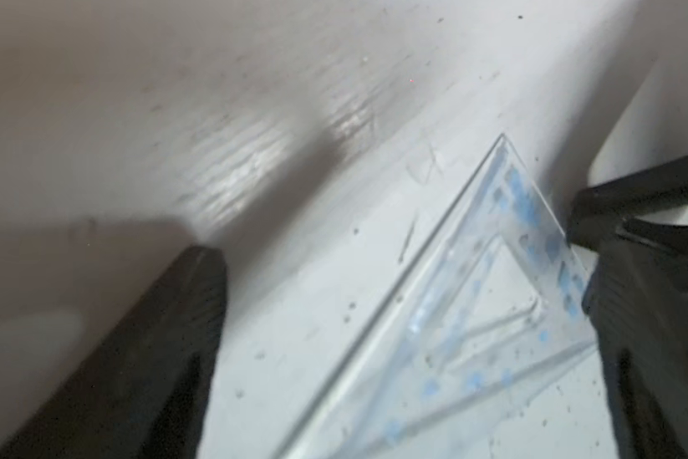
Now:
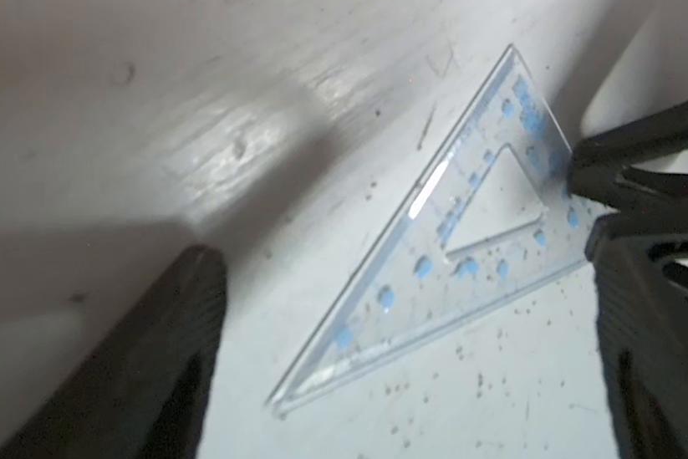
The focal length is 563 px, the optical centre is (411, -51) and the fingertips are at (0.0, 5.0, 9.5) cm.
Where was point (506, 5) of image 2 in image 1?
[491, 101]
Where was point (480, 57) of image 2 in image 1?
[463, 159]
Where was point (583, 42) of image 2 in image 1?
[575, 122]
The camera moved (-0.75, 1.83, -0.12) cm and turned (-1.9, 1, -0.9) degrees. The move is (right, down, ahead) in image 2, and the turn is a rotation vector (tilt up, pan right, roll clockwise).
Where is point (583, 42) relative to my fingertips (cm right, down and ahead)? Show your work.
Same point in image 1: (575, 122)
Lens distortion: small
With the camera's turn undone = (575, 122) rotated by (1.9, -1, 0.9) degrees = (560, 103)
Parallax in y = 103 − 42 = 61 px
Pixels from centre = 103 − (-51) = 154 px
Depth = (focal length × move down − pixels from centre × move ahead) / parallax = (563 × 1.83 − 154 × (-0.12)) / 61 = (1030.29 − (-18.48)) / 61 = 1048.77 / 61 = 17.2 cm
Right of the camera ≈ 5.2 cm
Down from the camera ≈ 2.6 cm
From the fingertips = (right, down, depth) − fingertips = (5.2, 2.6, 17.2) − (0.0, 5.0, 9.5) = (5.2, -2.4, 7.7) cm
Would the fingertips close on that exact spot? no
